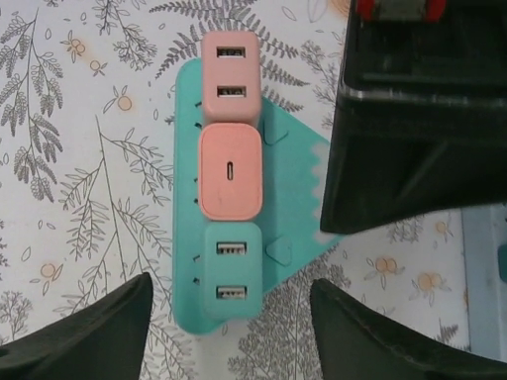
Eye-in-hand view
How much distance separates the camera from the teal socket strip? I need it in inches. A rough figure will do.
8 inches.
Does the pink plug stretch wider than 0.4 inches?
Yes.
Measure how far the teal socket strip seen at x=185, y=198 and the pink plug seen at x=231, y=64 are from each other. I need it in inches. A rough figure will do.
3 inches.
